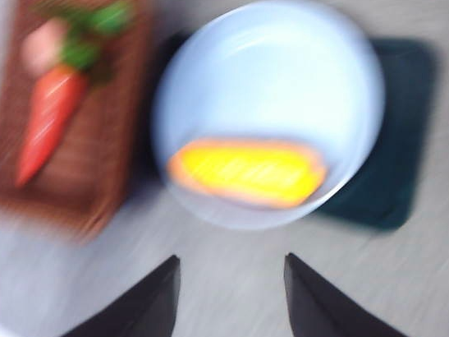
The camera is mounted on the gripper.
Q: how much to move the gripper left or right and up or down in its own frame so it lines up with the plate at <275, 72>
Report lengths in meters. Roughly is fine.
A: 0.04 meters to the right, then 0.04 meters up
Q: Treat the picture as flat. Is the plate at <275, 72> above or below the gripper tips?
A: above
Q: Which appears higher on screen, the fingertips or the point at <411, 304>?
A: the fingertips
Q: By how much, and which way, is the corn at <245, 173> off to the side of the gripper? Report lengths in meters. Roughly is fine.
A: 0.01 meters to the right
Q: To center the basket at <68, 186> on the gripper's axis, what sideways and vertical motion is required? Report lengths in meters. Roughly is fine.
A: 0.19 meters to the left, then 0.09 meters down
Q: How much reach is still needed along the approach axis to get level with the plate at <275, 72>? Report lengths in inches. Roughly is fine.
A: 10 inches
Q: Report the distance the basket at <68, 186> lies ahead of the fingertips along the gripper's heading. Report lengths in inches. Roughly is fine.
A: 11 inches
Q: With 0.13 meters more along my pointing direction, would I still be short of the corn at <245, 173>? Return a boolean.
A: true
